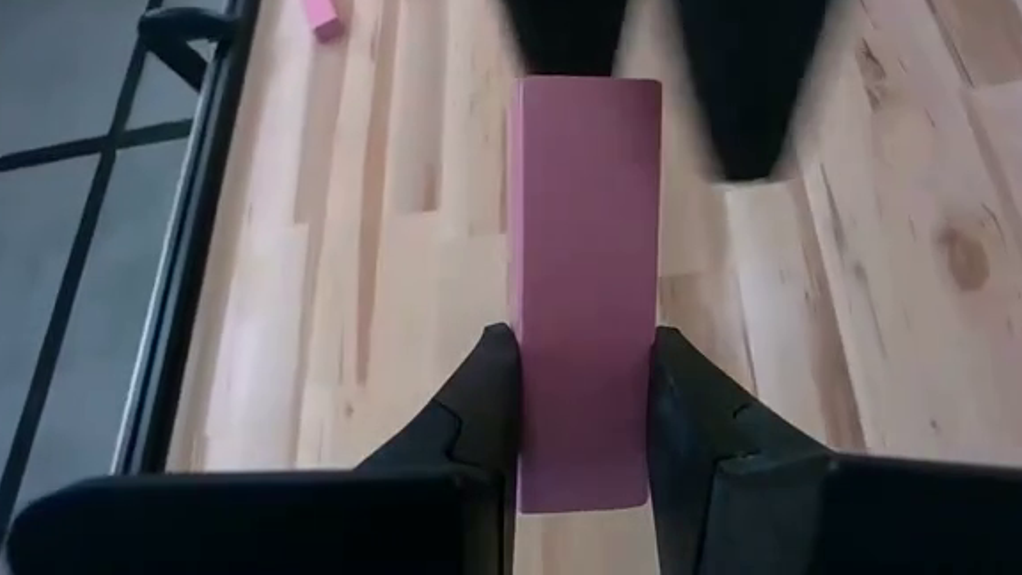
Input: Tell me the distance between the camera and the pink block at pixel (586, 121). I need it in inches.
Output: 3.7 inches.
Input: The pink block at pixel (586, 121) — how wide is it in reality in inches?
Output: 0.9 inches.
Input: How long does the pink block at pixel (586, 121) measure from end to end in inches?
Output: 2.8 inches.
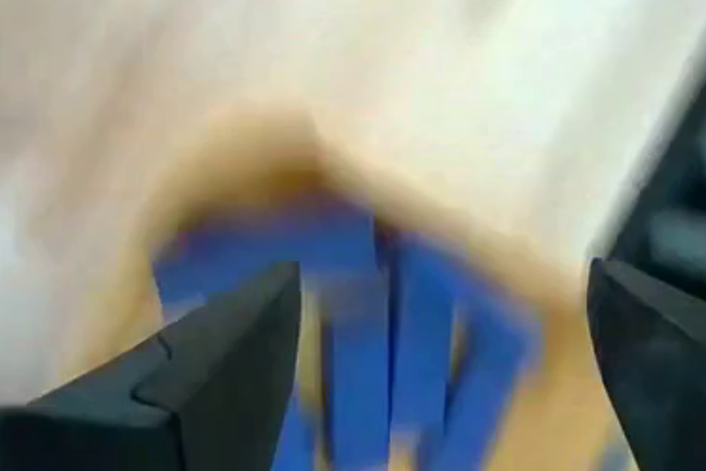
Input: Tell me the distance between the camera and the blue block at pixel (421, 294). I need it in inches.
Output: 9.7 inches.
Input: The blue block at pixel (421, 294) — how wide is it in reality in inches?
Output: 1.0 inches.
